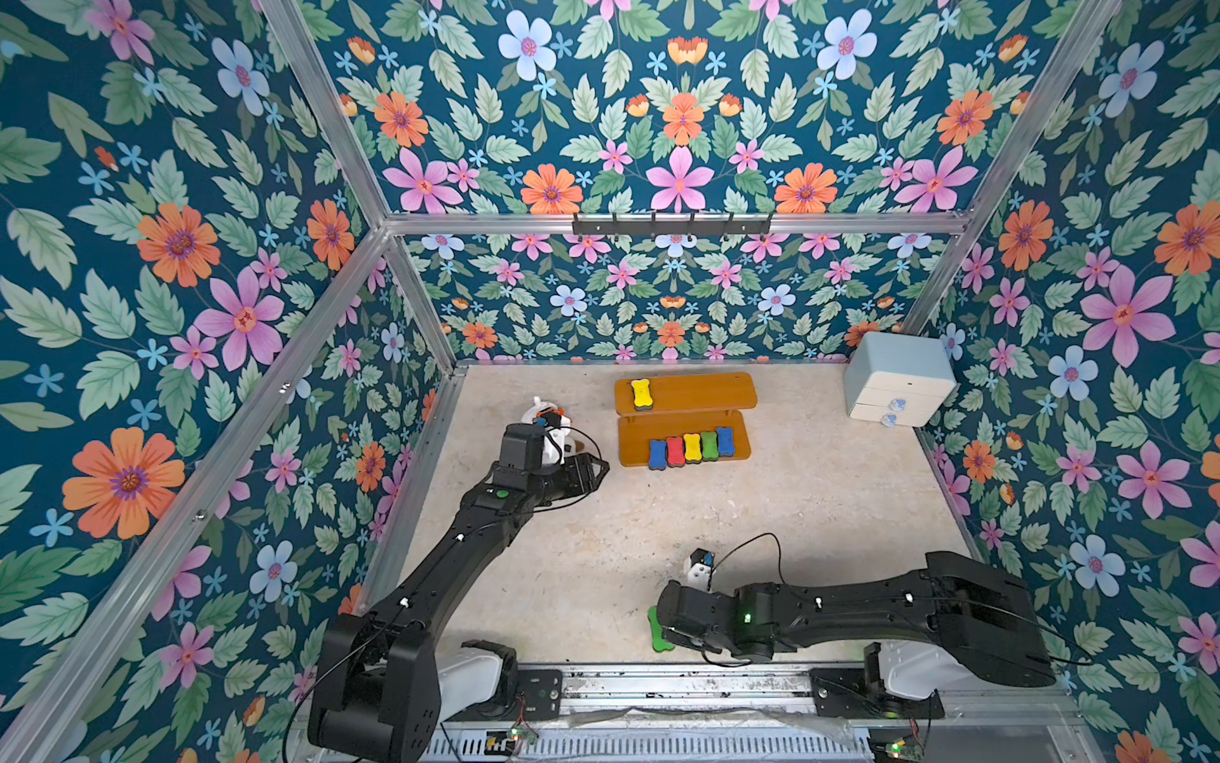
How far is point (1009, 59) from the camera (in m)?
0.752
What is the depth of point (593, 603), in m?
0.853
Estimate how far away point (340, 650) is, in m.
0.411
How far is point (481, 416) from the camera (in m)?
1.129
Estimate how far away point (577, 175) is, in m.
0.896
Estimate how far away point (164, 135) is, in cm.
56.2
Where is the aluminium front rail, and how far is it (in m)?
(605, 707), 0.747 m
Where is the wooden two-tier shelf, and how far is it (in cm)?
(701, 419), 109.1 cm
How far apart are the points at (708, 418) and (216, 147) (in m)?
0.938
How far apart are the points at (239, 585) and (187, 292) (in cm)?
40.4
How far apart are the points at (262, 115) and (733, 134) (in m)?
0.740
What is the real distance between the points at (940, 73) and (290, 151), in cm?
105.8
